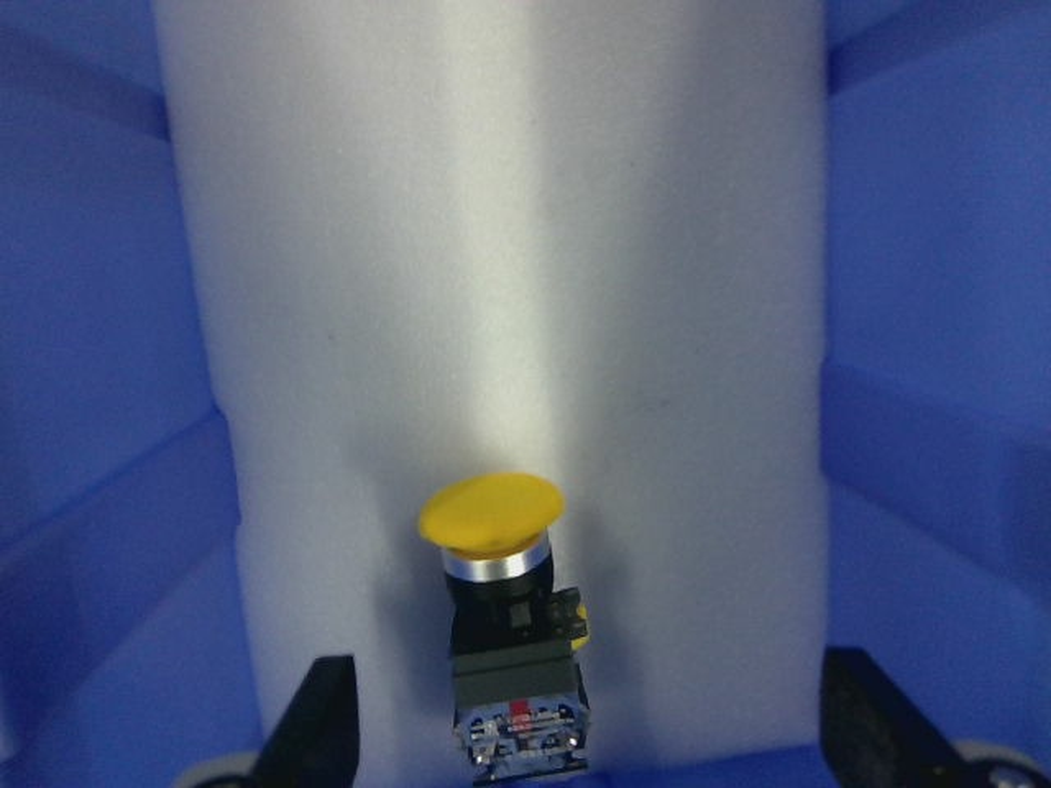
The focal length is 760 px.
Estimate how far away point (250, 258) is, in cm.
20.8
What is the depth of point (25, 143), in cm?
13.6
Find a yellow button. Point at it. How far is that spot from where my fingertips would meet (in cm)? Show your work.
Where the fingertips would meet: at (585, 669), depth ≈ 16.0 cm
Yellow button: at (490, 516), depth ≈ 20.2 cm
Forward = object depth - fingertip depth = 20.2 - 16.0 = 4.2 cm
Right of the fingertips ≈ -2.2 cm
Down from the fingertips ≈ -2.5 cm
Distance = √(forward² + right² + down²) = √(4.2² + (-2.2)² + (-2.5)²) = 5.4 cm
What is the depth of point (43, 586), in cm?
13.0
